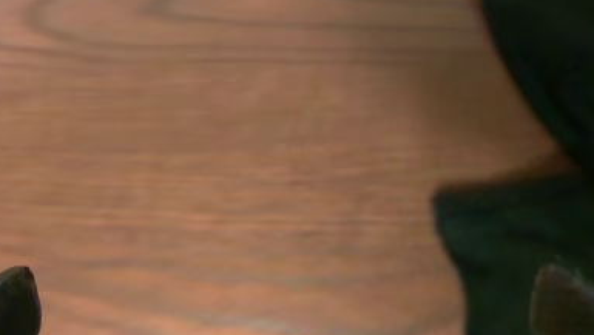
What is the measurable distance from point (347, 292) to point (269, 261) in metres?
0.051

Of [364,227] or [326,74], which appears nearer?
[364,227]

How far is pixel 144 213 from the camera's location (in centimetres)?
33.8

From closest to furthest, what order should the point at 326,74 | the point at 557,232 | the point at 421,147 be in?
1. the point at 557,232
2. the point at 421,147
3. the point at 326,74

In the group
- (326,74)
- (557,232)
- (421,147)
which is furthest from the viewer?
(326,74)

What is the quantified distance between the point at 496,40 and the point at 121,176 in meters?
0.269

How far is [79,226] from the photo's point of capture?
1.125 ft

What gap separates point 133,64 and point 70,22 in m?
0.072

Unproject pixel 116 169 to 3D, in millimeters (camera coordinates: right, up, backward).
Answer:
(-127, -1, -348)

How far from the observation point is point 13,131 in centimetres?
36.8

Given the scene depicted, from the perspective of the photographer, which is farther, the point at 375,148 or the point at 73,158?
the point at 73,158

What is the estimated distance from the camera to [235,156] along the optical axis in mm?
337

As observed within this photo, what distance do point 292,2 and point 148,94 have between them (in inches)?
4.90

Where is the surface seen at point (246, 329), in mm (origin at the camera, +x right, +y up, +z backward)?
(-31, -97, -311)

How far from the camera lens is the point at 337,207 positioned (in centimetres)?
31.9

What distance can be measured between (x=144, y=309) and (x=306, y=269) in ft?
0.350

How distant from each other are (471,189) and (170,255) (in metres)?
0.194

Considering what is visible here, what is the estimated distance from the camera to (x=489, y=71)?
0.324 m

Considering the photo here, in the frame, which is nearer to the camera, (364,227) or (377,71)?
(364,227)

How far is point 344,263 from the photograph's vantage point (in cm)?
31.1

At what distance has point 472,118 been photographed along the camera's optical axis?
31.9cm

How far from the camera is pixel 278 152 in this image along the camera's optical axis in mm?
333

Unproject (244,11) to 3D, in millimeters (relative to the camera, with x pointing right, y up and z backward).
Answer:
(-39, 116, -361)
